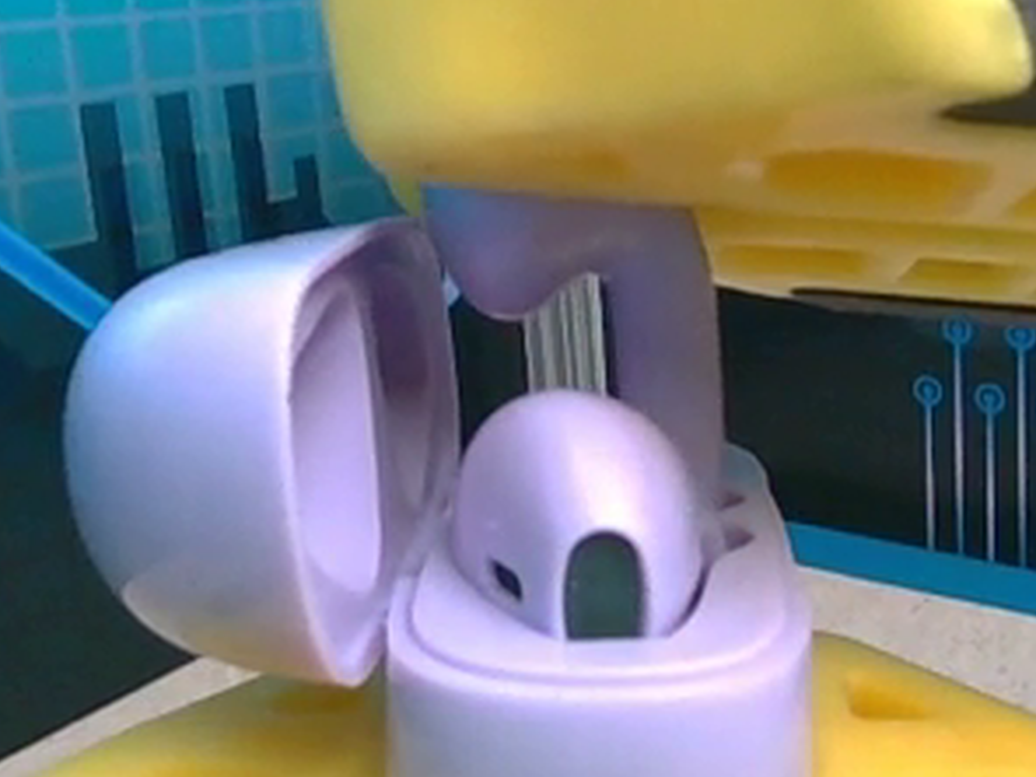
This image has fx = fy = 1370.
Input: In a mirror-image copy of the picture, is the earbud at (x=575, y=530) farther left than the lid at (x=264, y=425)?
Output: yes
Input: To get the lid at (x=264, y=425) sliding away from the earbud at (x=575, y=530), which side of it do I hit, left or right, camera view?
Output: right
